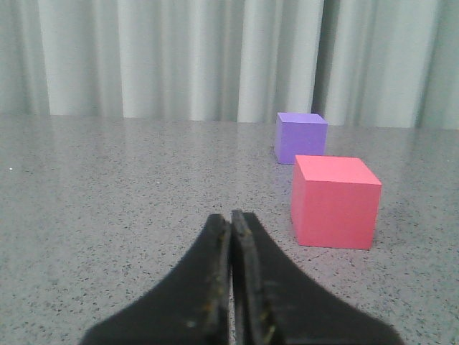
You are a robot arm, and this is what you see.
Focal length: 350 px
(1) To tow the purple cube @ (300, 132) toward the nearer side edge of the picture, do you pull it right?
Solution: Yes
(2) For someone facing the lens head-on, which arm, right or left, would have to reach across their body to touch the purple cube @ (300, 132)?
Solution: Right
